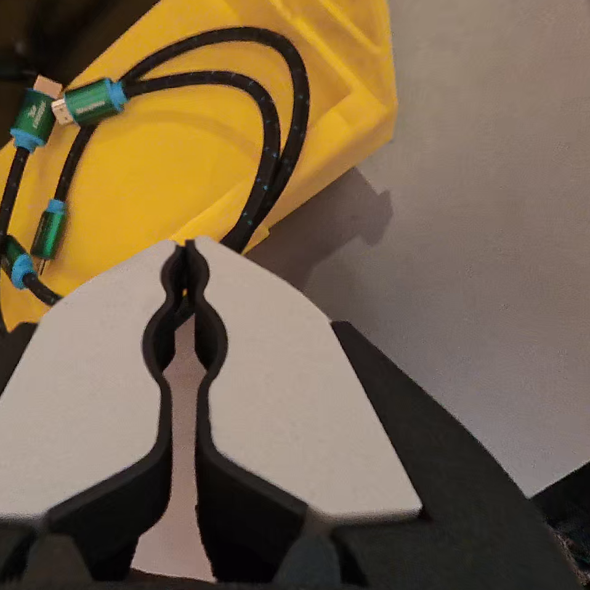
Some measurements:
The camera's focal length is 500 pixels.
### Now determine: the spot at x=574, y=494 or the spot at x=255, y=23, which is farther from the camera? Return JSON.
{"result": "spot at x=574, y=494"}

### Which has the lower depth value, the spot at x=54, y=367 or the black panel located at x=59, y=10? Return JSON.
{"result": "spot at x=54, y=367"}

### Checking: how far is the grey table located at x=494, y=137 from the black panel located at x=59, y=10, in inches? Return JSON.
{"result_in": 8.2}

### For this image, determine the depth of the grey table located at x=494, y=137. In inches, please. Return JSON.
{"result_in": 9.0}

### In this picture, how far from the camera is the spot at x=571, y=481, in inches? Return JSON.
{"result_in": 11.9}

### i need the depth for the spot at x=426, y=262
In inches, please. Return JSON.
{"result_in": 8.9}

